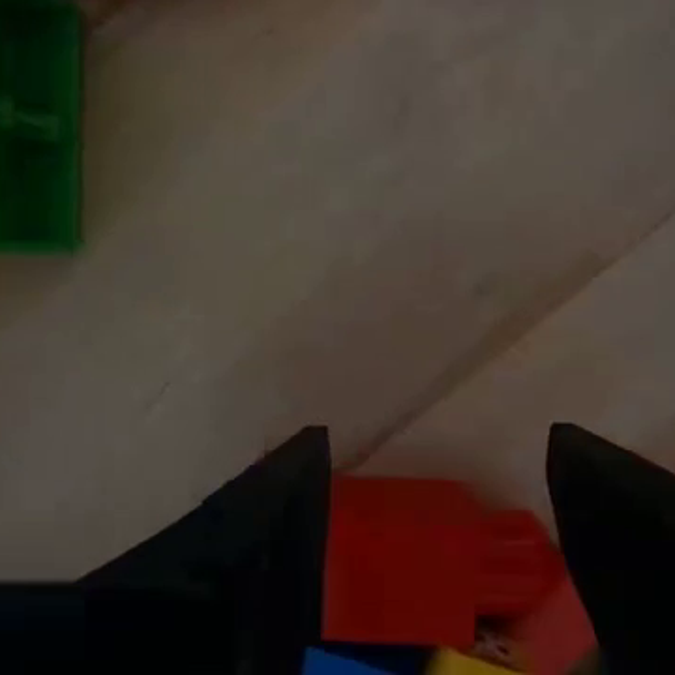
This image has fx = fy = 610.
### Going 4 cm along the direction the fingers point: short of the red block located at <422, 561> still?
no

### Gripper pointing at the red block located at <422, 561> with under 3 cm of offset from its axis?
no

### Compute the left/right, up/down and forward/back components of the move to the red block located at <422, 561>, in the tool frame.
left by 0.2 cm, then down by 4.8 cm, then forward by 2.7 cm

